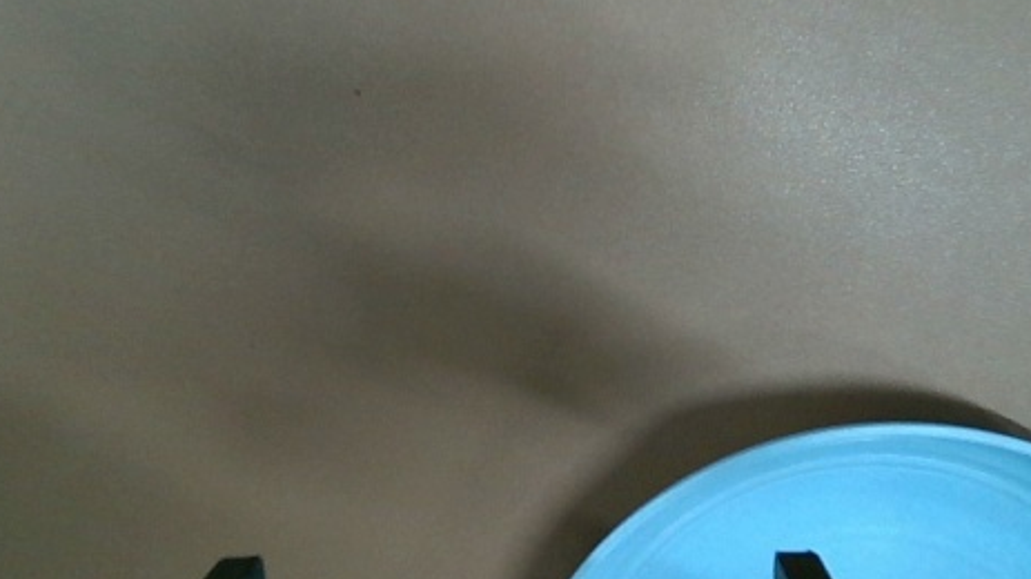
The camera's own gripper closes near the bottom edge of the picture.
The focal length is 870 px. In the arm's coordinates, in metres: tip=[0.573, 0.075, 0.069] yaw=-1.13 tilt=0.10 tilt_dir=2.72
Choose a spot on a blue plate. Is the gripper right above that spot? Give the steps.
Blue plate: pixel (983, 551)
Where the gripper would land: (557, 426)
Gap right in the image ≈ 0.114 m
Gap up in the image ≈ -0.033 m
Image right, in the arm's axes = (cos(yaw), sin(yaw)) = (cos(-1.13), sin(-1.13)) = (0.427, -0.904)
Image up, in the arm's axes = (-sin(yaw), cos(yaw)) = (0.904, 0.427)
Move = gap right · image right + gap up · image up = 0.114 · (0.427, -0.904) + (-0.033) · (0.904, 0.427) = (0.019, -0.117) m
New position = tip + move = (0.573, 0.075) + (0.019, -0.117) = (0.592, -0.042) m
Length of the move = √(0.019² + (-0.117)²) = 0.119 m
Lined up (within 0.02 m)? 0.119 ≥ 0.02, so no
